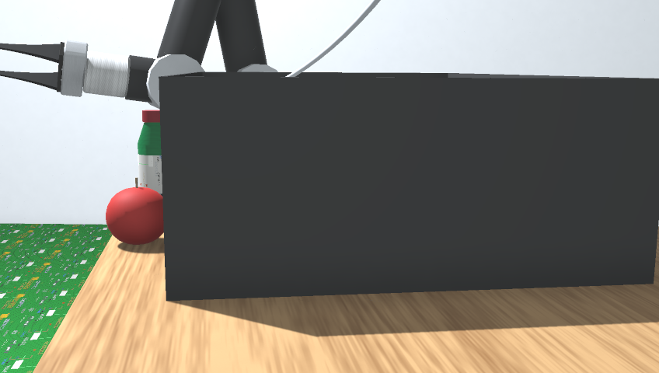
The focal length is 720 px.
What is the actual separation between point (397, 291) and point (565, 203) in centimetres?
15.3

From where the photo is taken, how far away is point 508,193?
57.1cm

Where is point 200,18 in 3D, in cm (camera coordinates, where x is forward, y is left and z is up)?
(113.1, 20.3, 26.6)

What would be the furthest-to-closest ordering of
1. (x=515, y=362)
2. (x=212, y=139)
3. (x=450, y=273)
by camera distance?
(x=450, y=273) > (x=212, y=139) > (x=515, y=362)

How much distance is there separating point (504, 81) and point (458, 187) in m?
0.089

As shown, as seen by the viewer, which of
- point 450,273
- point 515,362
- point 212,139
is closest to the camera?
point 515,362

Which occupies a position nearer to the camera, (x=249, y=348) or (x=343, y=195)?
(x=249, y=348)

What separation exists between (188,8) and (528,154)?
72.1 centimetres

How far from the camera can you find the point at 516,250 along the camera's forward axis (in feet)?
1.901

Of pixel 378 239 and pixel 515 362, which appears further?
pixel 378 239

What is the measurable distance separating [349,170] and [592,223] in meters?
0.206

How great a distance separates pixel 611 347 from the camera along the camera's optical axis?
46.2 centimetres

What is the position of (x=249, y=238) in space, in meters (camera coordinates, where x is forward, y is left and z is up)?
(0.549, 0.061, -0.040)

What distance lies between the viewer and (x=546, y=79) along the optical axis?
559mm

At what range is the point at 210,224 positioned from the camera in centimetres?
54.4

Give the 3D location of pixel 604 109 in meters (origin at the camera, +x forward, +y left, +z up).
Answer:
(0.569, -0.219, 0.061)

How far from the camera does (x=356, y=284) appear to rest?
567 mm

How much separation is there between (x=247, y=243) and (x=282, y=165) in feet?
0.217

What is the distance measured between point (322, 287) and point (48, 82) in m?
0.749

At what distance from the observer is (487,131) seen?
56.0 cm

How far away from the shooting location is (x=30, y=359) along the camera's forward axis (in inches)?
90.34

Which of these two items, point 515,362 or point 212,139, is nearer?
point 515,362

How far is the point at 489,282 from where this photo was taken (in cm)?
58.1
